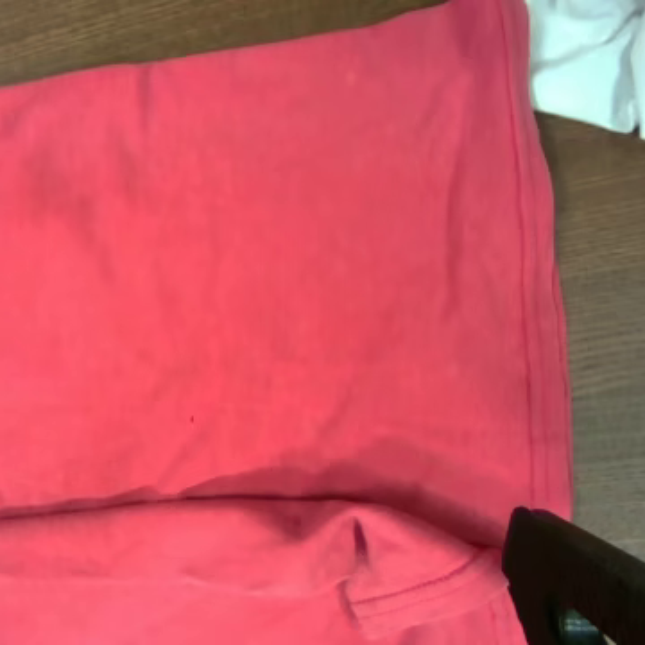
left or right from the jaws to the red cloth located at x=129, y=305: left
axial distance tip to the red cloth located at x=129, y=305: 0.18 m
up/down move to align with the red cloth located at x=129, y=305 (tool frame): 0.04 m down
